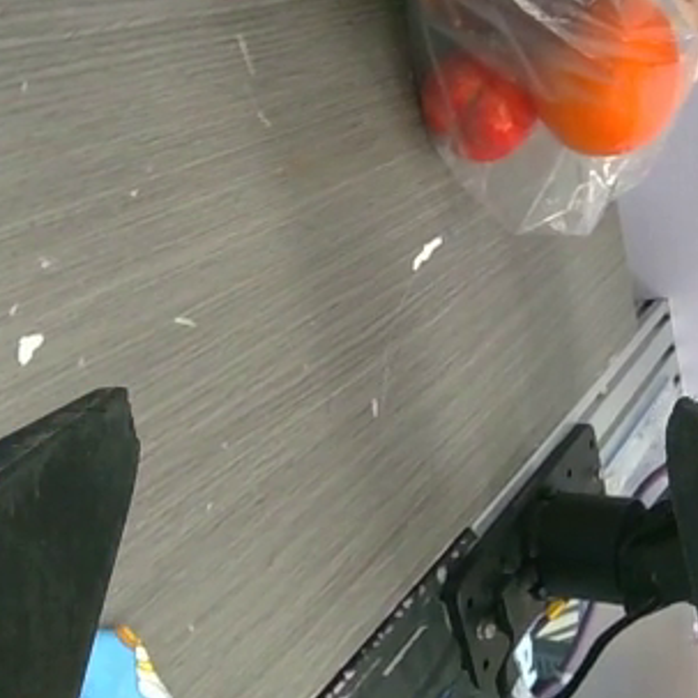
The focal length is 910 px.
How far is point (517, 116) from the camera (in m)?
0.436
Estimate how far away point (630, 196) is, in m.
0.775
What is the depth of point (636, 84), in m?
0.398
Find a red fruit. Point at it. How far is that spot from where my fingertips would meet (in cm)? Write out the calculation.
Where the fingertips would meet: at (398, 413), depth ≈ 14.9 cm
Red fruit: at (475, 109), depth ≈ 44.1 cm
Forward = object depth − fingertip depth = 44.1 − 14.9 = 29.2 cm
Right of the fingertips ≈ 3.3 cm
Down from the fingertips ≈ -11.5 cm
Straight-line distance = √(forward² + right² + down²) = √(29.2² + 3.3² + (-11.5)²) = 31.6 cm
